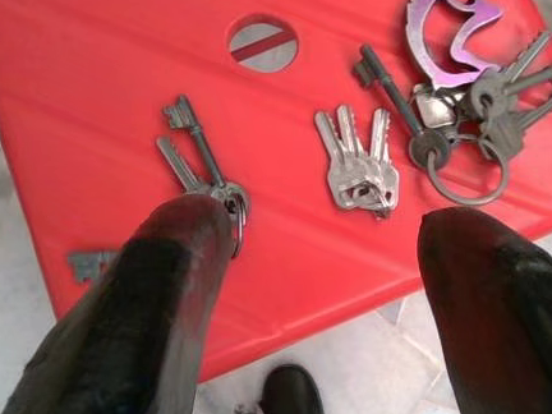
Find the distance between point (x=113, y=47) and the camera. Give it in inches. 9.6 inches
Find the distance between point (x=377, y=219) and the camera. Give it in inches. 8.8 inches
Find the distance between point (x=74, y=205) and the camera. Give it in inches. 9.2 inches
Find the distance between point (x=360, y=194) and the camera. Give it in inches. 8.9 inches
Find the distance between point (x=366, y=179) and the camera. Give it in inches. 8.8 inches
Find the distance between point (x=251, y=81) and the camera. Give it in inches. 9.4 inches
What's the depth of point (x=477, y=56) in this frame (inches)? 9.2 inches
